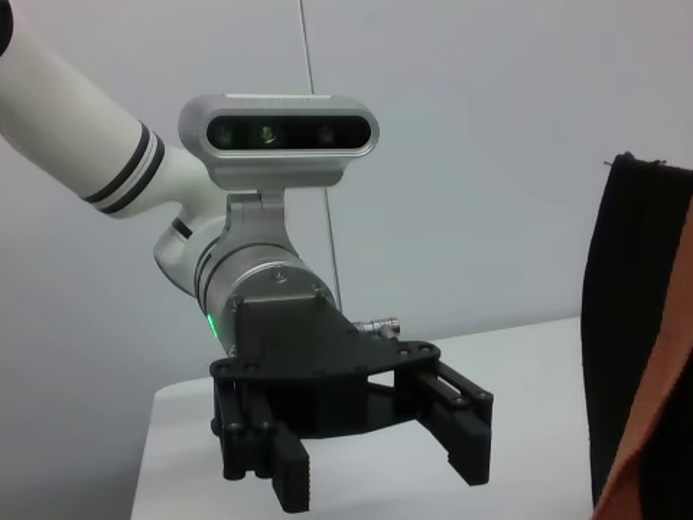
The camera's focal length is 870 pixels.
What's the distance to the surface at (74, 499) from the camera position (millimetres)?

880 mm.

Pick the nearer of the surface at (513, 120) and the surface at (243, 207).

The surface at (243, 207).

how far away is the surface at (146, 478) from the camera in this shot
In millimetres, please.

607 mm.

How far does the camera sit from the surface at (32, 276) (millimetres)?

837 mm.

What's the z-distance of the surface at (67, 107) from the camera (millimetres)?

493 mm.

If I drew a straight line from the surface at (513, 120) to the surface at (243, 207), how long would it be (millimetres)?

469 mm.

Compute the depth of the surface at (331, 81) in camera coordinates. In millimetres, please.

837 mm.

